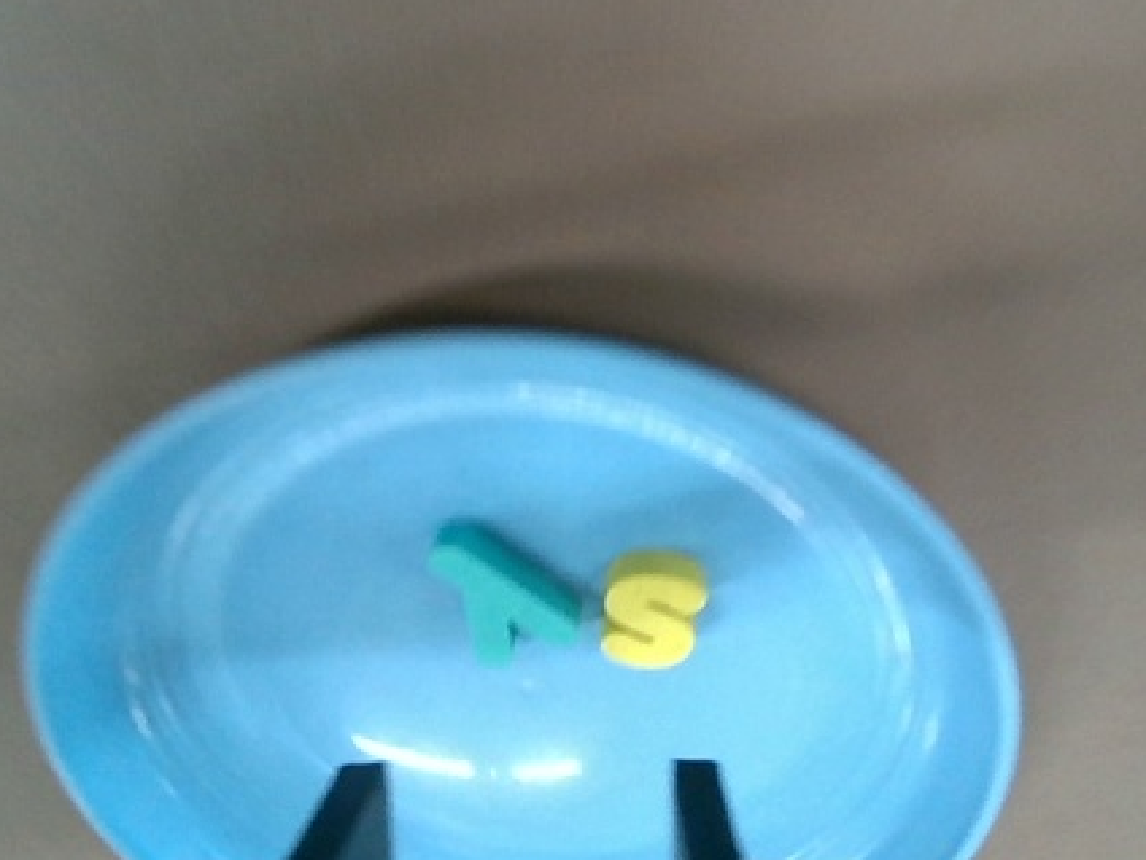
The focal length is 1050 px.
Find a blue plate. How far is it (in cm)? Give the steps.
Position in the image: (244, 626)
Edge pixels: (28, 676), (1015, 676)
Size in pixels = 1015 - 28 = 987 px
True size ≈ 18.9 cm
Depth = focal length · true size / size in pixels = 1050 · 18.9 / 987 = 20.1 cm
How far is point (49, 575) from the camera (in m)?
0.19
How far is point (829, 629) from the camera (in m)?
0.21
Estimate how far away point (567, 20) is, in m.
0.16
